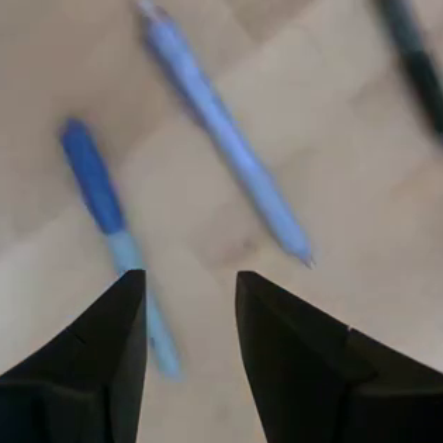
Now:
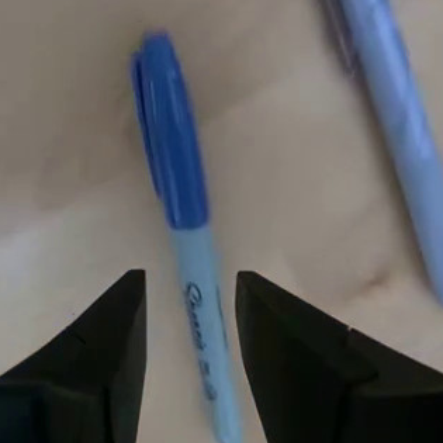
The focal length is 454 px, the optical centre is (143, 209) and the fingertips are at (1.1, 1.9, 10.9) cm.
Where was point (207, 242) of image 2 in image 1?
[129, 240]
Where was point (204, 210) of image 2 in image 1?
[123, 220]
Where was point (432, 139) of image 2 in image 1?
[254, 156]
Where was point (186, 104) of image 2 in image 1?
[98, 159]
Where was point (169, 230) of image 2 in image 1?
[102, 236]
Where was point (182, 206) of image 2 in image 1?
[108, 219]
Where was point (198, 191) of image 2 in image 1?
[115, 210]
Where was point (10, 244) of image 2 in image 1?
[1, 263]
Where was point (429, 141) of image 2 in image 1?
[252, 156]
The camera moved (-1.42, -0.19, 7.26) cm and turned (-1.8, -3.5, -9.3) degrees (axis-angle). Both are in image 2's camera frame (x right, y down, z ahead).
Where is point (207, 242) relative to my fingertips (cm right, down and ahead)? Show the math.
In image 1: (129, 240)
Lens distortion: small
Corrected for the turn = (129, 240) rotated by (1.8, 3.5, 9.3) degrees = (153, 225)
Parallax in x = 153 - 207 = -54 px
Pixels from centre = 153 - 143 = 10 px
Depth = (focal length × move right - pixels from centre × move ahead) / parallax = (454 × (-1.42) - 10 × 7.26) / (-54) = (-644.68 - 72.6) / (-54) = -717.28 / (-54) = 13.3 cm
Right of the camera = (x - centre x) × depth / focal length = (207 - 143) × 13.3 / 454 = 1.9 cm
Down from the camera = (y - centre y) × depth / focal length = (242 - 209) × 13.3 / 454 = 1.0 cm
From the fingertips = (right, down, depth) - fingertips = (1.9, 1.0, 13.3) - (1.1, 1.9, 10.9) = (0.8, -0.9, 2.4) cm
Between the fingers? no
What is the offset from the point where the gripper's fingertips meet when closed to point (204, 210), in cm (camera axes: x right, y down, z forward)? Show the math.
In image 1: (123, 220)
Lens distortion: small
Corrected for the turn = (123, 220) rotated by (1.8, 3.5, 9.3) degrees = (150, 205)
Parallax in x = 150 - 204 = -54 px
Pixels from centre = 150 - 143 = 7 px
Depth = (focal length × move right - pixels from centre × move ahead) / parallax = (454 × (-1.42) - 7 × 7.26) / (-54) = (-644.68 - 50.82) / (-54) = -695.5 / (-54) = 12.9 cm
Right of the camera = (x - centre x) × depth / focal length = (204 - 143) × 12.9 / 454 = 1.7 cm
Down from the camera = (y - centre y) × depth / focal length = (210 - 209) × 12.9 / 454 = 0.0 cm
From the fingertips = (right, down, depth) - fingertips = (1.7, 0.0, 12.9) - (1.1, 1.9, 10.9) = (0.6, -1.9, 2.0) cm
Between the fingers? no
